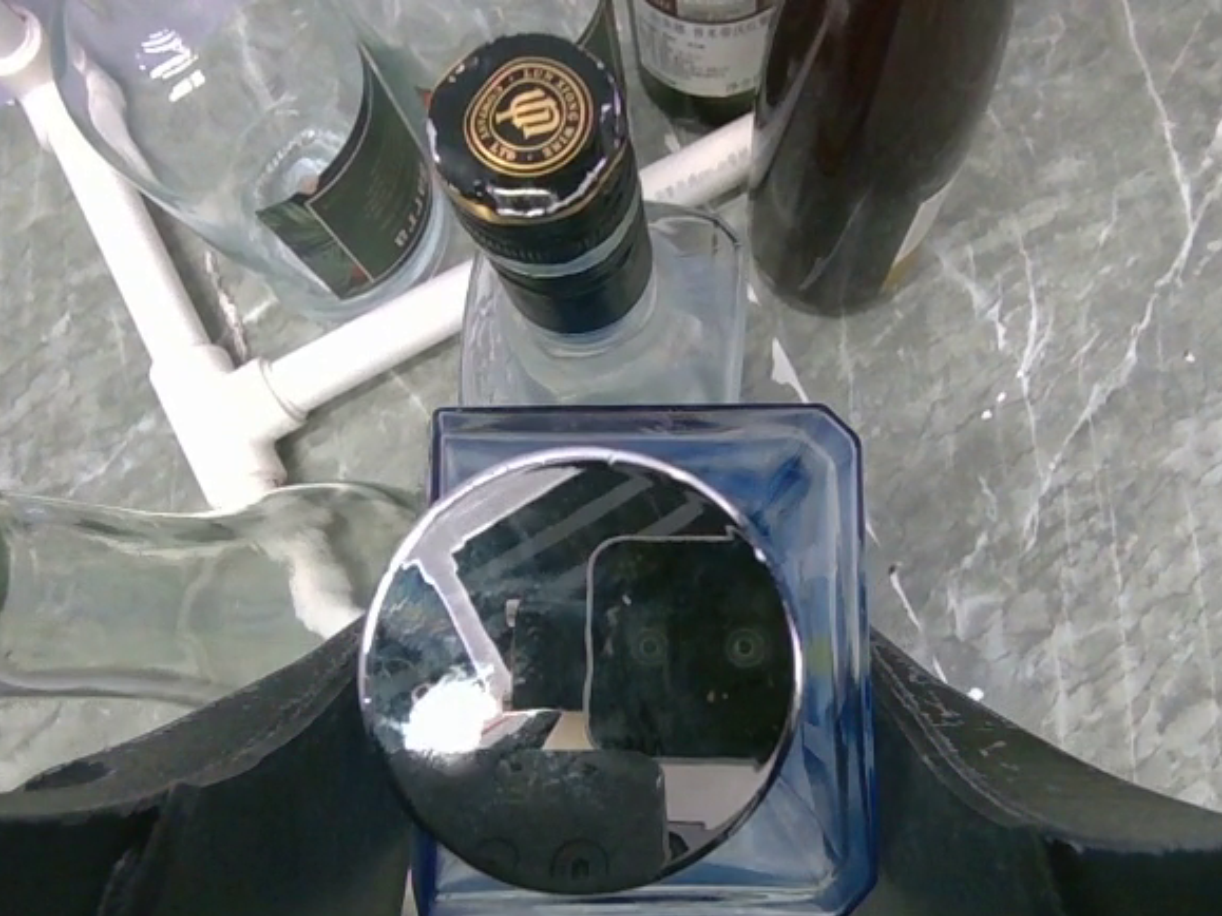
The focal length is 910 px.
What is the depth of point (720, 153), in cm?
39.7
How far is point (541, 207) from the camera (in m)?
0.124
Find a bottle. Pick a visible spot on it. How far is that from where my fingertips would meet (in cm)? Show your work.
Where the fingertips would meet: at (637, 619), depth ≈ 14.9 cm
Bottle: at (885, 64), depth ≈ 24.9 cm
Forward = object depth − fingertip depth = 24.9 − 14.9 = 10.0 cm
Right of the fingertips ≈ 6.4 cm
Down from the fingertips ≈ -14.1 cm
Total distance = √(forward² + right² + down²) = √(10.0² + 6.4² + (-14.1)²) = 18.4 cm
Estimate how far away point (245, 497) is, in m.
0.385
